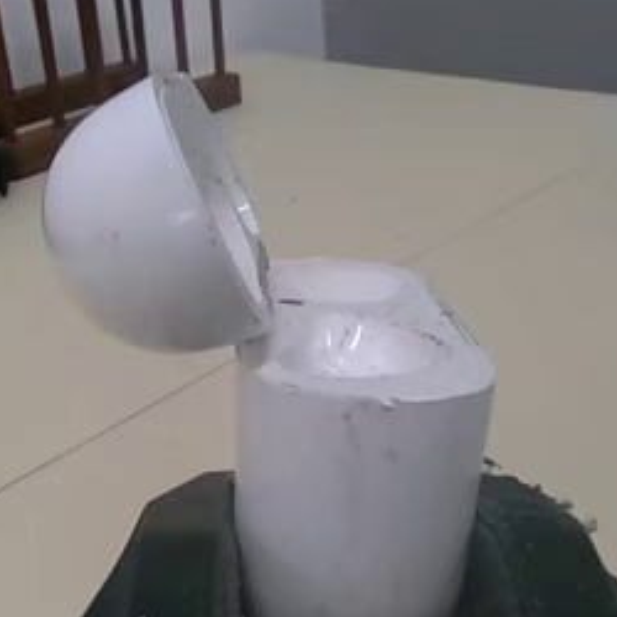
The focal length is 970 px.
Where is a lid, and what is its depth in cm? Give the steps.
Position in the image: (149, 220)
Edge pixels: (103, 107), (200, 350)
Apparent span = sqrt((200 - 103)^2 + (350 - 107)^2) = 262 px
Actual span: about 2.0 cm
Depth = focal length * actual span / apparent span = 970 * 2.0 / 262 = 7.4 cm
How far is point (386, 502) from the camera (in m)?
0.074
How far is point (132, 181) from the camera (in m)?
0.070
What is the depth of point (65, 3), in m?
0.699
